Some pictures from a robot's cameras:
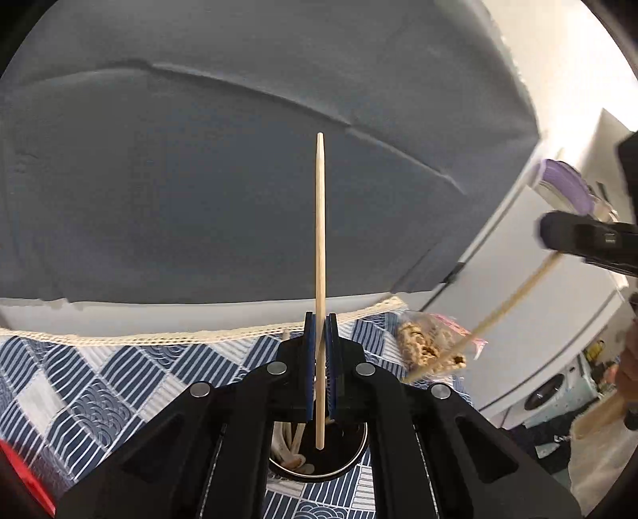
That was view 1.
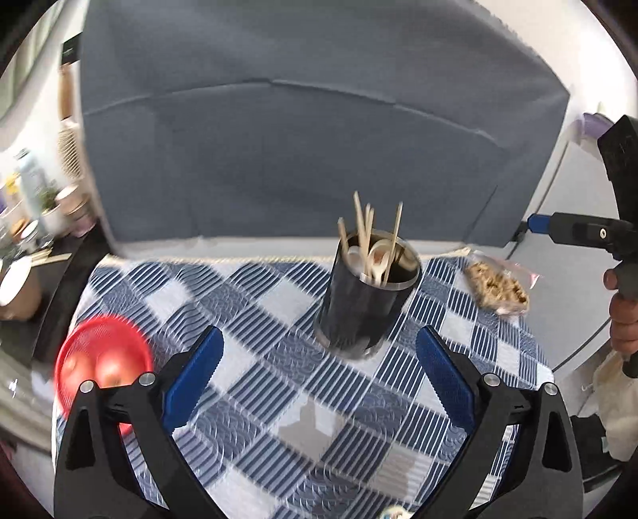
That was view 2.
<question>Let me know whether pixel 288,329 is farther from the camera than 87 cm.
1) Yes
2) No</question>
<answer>2)</answer>
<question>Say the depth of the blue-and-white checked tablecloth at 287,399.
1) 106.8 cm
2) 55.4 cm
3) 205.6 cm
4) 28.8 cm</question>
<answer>4)</answer>
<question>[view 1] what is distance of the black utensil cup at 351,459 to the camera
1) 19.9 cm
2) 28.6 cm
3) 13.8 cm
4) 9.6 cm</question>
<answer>3)</answer>
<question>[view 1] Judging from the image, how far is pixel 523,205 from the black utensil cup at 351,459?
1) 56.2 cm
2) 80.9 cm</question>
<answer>2)</answer>
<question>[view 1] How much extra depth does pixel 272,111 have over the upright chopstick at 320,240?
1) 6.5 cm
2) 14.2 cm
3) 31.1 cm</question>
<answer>1)</answer>
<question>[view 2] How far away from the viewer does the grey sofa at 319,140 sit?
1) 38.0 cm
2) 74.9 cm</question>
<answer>1)</answer>
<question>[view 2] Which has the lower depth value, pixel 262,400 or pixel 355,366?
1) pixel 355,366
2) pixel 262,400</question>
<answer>2)</answer>
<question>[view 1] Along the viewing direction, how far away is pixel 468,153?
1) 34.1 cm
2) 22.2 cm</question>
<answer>1)</answer>
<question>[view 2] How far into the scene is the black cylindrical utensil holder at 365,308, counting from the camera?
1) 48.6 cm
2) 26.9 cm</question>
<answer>2)</answer>
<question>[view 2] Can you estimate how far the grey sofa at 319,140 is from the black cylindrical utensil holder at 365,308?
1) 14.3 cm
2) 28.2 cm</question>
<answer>2)</answer>
